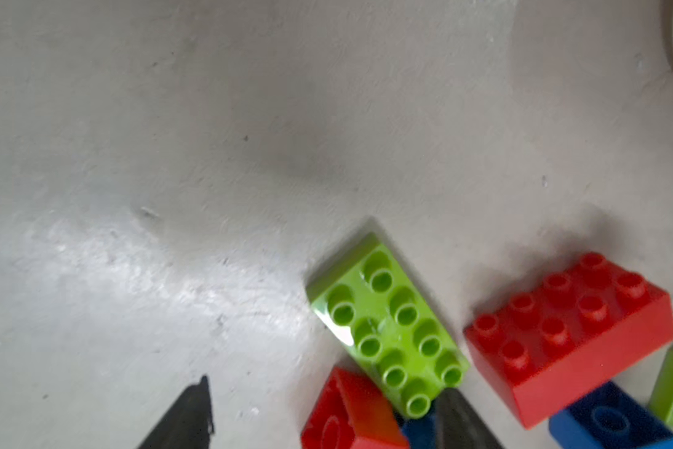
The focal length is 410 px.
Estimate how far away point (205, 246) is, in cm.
13.6
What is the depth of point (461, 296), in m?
0.16
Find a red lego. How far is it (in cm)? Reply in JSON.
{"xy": [574, 332], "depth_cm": 14.7}
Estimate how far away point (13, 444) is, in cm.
13.6
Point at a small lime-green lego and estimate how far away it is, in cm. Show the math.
Position in the image: (368, 303)
Edges: (355, 359), (424, 302)
Size in the image = sqrt((424 - 355)^2 + (359 - 302)^2) = 89 px
True size: about 3.1 cm
Distance = focal length * true size / size in the image = 410 * 3.1 / 89 = 14.3 cm
